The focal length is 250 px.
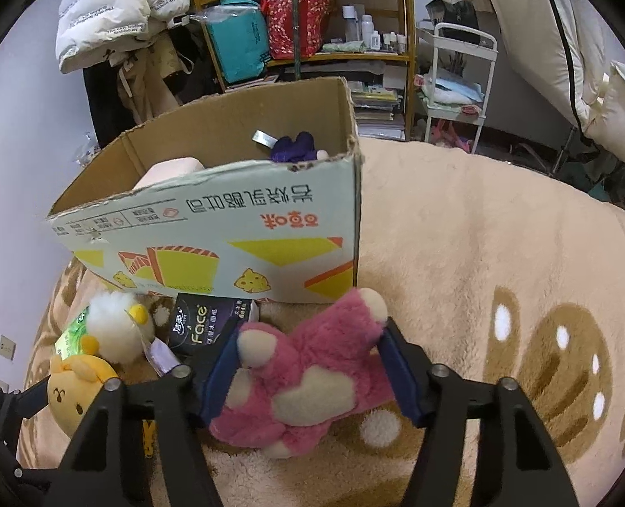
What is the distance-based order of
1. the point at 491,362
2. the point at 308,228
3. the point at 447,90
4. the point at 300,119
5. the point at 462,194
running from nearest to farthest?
the point at 308,228
the point at 491,362
the point at 300,119
the point at 462,194
the point at 447,90

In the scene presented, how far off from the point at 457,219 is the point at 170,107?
3.248 ft

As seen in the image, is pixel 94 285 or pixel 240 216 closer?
pixel 240 216

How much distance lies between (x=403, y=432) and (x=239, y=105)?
0.283m

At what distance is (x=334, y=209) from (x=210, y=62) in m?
1.070

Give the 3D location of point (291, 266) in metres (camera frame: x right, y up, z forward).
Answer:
(-0.012, -0.007, 0.138)

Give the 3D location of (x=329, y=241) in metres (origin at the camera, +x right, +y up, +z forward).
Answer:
(0.008, 0.006, 0.120)

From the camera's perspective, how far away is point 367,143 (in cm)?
29.6

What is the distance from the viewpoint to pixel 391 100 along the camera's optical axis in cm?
75.2

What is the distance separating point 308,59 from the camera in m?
0.651

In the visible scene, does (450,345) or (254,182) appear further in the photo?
(450,345)

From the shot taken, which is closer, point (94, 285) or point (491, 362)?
point (491, 362)

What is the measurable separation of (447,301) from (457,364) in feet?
0.160

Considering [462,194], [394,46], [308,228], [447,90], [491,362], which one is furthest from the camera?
[394,46]

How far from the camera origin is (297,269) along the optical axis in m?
0.140

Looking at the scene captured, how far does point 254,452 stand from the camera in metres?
0.124

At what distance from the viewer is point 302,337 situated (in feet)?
0.371

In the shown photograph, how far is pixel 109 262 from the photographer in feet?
0.497

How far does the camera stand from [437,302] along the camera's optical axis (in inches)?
6.62

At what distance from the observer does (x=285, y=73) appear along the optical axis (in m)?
0.741

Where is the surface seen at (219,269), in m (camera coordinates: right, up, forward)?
(-0.055, -0.009, 0.144)

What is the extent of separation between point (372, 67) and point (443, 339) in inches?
35.58

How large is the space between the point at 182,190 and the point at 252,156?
0.502ft
